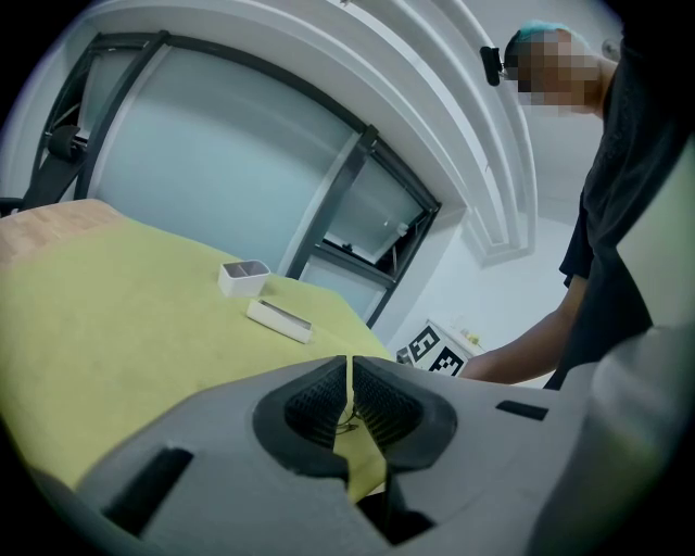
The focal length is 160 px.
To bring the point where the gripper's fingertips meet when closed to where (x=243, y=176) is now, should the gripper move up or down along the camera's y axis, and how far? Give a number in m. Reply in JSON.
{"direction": "up", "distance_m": 0.632}

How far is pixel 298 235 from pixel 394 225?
89.9 centimetres

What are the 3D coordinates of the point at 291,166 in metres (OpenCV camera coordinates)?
(-0.337, -0.666, 0.862)

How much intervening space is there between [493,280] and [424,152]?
5.446ft

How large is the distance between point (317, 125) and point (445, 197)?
1.12 m

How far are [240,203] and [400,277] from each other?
1373 mm

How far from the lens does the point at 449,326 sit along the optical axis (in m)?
1.71

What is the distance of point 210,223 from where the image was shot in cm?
79.1

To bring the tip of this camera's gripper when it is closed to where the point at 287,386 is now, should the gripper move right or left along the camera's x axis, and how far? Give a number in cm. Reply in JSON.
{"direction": "left", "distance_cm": 3.5}

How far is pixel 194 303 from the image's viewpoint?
0.950 ft

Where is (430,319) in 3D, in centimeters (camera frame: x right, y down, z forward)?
(84.3, 44.3, 151.9)

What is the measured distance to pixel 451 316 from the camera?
5.795 feet

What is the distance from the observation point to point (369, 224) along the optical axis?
1365 mm

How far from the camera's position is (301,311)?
1.744ft

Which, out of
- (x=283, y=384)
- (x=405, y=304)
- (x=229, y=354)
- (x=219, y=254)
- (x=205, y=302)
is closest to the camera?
(x=283, y=384)

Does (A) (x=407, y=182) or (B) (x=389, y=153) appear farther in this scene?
(A) (x=407, y=182)

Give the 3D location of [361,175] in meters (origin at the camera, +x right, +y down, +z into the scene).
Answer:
(0.106, -0.759, 1.120)

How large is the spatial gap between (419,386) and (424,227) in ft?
5.20

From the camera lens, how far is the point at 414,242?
144.4cm

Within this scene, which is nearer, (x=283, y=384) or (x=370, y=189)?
(x=283, y=384)

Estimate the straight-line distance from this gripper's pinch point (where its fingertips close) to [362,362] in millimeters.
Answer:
9

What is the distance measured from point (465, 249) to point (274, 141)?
177.1 cm

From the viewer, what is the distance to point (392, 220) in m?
1.43

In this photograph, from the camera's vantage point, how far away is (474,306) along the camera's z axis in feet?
5.43

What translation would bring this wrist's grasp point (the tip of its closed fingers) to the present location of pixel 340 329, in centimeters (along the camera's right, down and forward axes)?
(-3.1, 13.4, 44.5)

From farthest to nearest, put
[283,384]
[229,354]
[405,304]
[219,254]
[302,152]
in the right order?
[405,304]
[302,152]
[219,254]
[229,354]
[283,384]

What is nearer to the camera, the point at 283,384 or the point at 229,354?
the point at 283,384
